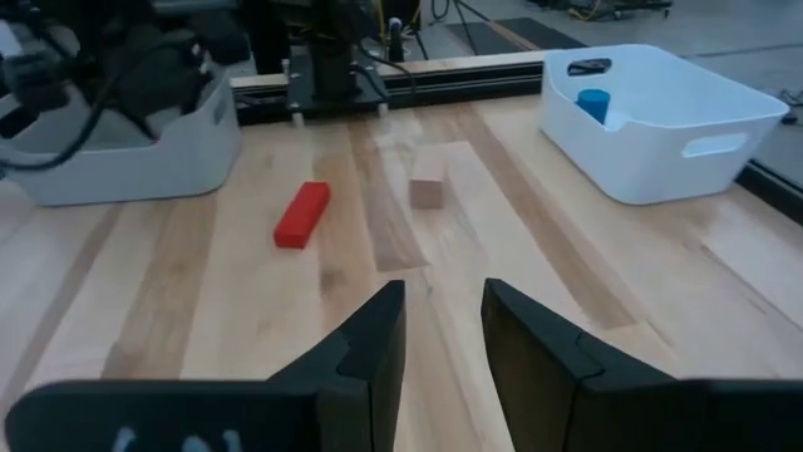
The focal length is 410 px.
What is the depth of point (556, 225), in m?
0.353
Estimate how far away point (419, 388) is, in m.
0.238
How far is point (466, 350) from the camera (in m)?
0.257
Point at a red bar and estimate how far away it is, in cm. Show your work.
Pixel: (301, 215)
Edge pixels: (287, 207), (317, 223)
Size in pixels = sqrt((317 - 287)**2 + (223 - 207)**2) = 34 px
Actual size ~ 2.9 cm
Distance = focal length * actual size / size in pixels = 410 * 2.9 / 34 = 35.0 cm
